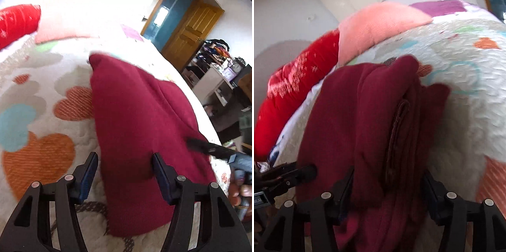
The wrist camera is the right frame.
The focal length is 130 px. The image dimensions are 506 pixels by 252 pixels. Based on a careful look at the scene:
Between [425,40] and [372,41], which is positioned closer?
[425,40]

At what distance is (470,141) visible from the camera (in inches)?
4.43

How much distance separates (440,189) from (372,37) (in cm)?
52.5

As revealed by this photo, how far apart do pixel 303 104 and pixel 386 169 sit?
59.4 cm

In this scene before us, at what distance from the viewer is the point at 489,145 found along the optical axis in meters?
0.098

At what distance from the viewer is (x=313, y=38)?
145.8cm

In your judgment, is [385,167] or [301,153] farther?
[301,153]

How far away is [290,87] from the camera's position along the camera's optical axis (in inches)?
19.79

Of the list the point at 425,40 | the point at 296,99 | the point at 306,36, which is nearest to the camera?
the point at 425,40

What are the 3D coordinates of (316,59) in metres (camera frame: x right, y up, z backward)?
(-0.316, 0.336, -0.557)

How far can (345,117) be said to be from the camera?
0.141 meters

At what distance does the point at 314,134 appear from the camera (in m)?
0.155

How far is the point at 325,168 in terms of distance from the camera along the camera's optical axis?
0.136 meters

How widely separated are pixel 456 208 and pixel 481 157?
2.77 inches

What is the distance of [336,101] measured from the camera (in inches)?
6.01

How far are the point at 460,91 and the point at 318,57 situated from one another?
2.162 feet

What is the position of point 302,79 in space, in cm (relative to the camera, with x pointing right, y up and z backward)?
(-36.3, 22.6, -53.0)

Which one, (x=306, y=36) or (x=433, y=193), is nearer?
(x=433, y=193)

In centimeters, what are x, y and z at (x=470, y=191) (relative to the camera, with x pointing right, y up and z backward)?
(7.9, -5.6, -8.7)

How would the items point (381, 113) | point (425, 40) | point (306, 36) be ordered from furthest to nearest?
1. point (306, 36)
2. point (425, 40)
3. point (381, 113)

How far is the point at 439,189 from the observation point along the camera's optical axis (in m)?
0.075

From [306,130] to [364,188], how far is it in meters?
0.126

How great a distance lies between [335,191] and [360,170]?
23 mm
